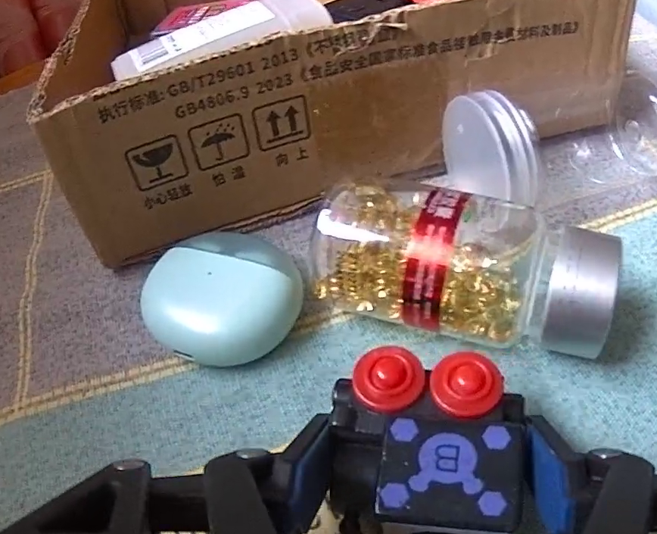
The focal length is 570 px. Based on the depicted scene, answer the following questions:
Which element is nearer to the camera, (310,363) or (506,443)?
(506,443)

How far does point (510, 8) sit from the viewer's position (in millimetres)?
193

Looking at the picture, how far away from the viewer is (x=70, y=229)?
0.833 ft

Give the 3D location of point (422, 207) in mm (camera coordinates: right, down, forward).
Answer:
(27, -17, 164)

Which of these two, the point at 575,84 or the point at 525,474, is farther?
the point at 575,84

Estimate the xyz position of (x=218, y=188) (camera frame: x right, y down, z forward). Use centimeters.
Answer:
(-4.3, -3.0, 21.4)

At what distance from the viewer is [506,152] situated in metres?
0.18

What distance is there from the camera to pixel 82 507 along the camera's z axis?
8.3 cm

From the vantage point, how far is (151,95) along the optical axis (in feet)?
0.59

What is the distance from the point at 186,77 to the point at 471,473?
0.488 ft

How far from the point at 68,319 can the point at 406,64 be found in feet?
0.54

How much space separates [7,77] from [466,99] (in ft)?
1.36

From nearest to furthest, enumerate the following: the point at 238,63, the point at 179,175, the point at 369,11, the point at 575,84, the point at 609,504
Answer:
the point at 609,504 → the point at 238,63 → the point at 179,175 → the point at 575,84 → the point at 369,11

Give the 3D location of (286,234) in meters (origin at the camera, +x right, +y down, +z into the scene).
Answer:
(-0.017, -0.013, 0.229)

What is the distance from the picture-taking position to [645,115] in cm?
26.4

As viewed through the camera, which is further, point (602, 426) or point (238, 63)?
point (238, 63)

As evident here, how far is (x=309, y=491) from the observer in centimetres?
11.1

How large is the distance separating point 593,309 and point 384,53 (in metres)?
0.12

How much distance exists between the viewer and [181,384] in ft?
0.61

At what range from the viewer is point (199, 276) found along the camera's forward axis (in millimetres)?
188

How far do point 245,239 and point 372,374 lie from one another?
3.26 inches

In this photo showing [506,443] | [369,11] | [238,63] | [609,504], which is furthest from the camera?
[369,11]

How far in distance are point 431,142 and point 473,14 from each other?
0.188 feet
